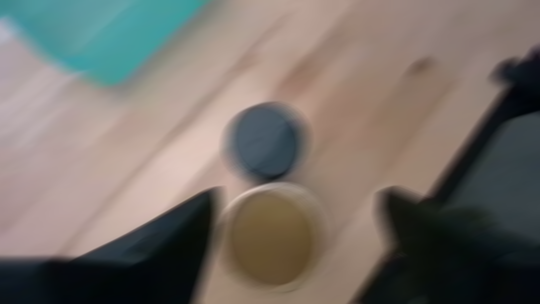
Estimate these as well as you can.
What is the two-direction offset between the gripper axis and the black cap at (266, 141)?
left by 1.4 centimeters and up by 0.9 centimeters
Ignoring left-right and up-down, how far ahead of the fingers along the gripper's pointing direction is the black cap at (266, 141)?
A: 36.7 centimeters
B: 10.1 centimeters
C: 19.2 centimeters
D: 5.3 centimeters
D
